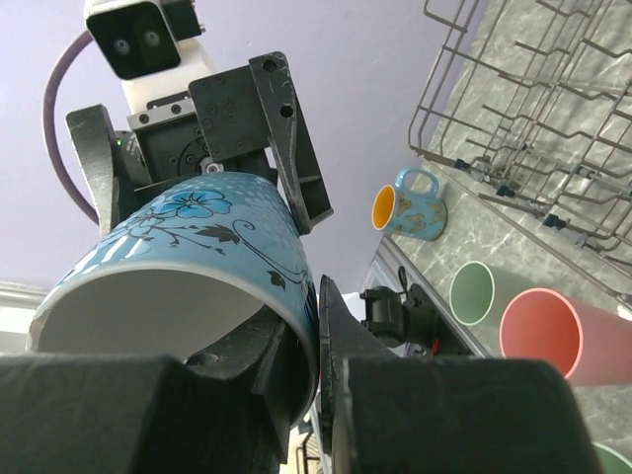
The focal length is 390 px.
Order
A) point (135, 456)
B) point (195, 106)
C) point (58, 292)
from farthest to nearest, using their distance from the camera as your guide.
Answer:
point (195, 106)
point (58, 292)
point (135, 456)

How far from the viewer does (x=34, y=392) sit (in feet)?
0.104

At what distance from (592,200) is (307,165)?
38.0 cm

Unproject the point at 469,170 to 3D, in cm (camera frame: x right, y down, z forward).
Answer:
(20.7, -9.2, 54.7)

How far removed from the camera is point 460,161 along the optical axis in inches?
20.57

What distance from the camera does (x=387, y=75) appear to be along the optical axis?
0.773m

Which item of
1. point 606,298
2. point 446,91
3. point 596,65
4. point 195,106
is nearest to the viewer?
point 195,106

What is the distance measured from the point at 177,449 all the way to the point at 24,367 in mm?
15

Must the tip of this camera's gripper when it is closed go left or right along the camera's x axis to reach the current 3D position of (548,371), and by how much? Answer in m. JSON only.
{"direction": "right", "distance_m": 0.025}

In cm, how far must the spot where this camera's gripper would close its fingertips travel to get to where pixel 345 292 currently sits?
84.9

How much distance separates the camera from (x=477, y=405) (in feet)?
0.101

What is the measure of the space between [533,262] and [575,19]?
0.349 metres

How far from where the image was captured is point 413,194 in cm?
71.0

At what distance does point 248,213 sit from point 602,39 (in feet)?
1.908

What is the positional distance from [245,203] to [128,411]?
0.349 ft

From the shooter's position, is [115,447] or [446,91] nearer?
[115,447]

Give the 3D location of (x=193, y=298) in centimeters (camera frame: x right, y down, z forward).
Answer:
(-4.9, 2.4, 14.6)

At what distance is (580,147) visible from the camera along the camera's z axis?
48.9 cm

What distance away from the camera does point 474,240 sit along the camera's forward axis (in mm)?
640

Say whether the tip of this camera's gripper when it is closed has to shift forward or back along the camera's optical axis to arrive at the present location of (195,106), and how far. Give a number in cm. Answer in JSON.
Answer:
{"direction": "forward", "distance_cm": 8.1}

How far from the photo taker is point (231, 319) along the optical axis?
0.150m

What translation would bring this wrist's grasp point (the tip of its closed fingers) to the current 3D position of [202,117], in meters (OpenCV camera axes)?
(-0.066, -0.089, 0.081)

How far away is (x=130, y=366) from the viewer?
3.3 cm

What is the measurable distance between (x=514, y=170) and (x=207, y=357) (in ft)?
2.011

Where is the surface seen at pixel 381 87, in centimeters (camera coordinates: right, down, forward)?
(11.8, -29.8, 78.1)

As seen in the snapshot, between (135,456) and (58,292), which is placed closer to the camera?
(135,456)

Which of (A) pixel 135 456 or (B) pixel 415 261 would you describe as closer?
(A) pixel 135 456
